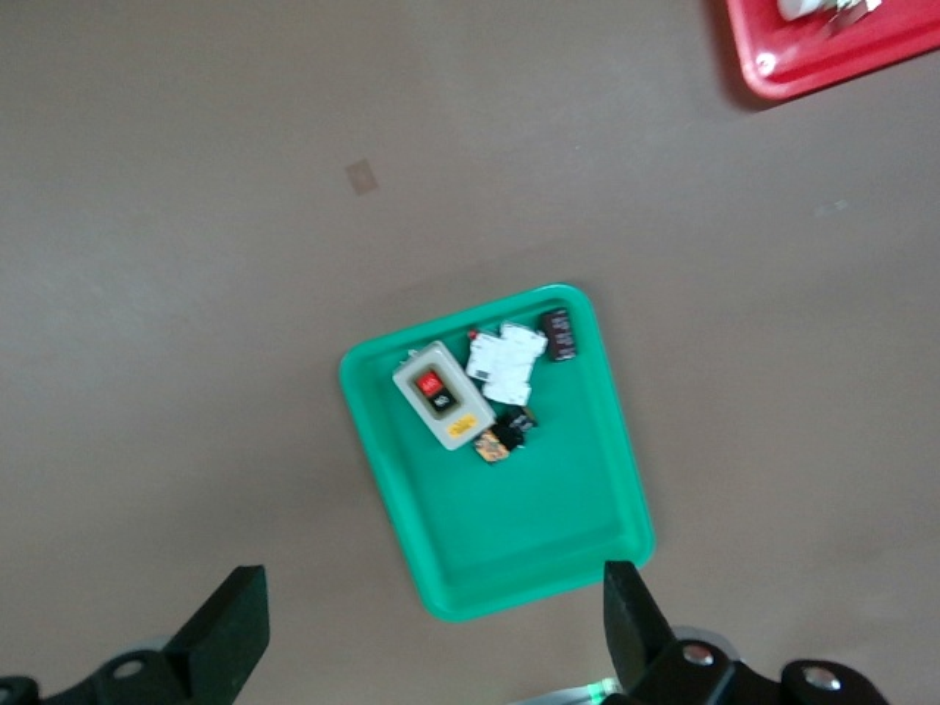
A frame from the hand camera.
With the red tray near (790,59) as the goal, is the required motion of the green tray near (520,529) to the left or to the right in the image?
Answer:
right
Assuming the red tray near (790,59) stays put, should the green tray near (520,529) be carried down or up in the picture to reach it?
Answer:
up
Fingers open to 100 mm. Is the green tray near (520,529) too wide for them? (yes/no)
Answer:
yes
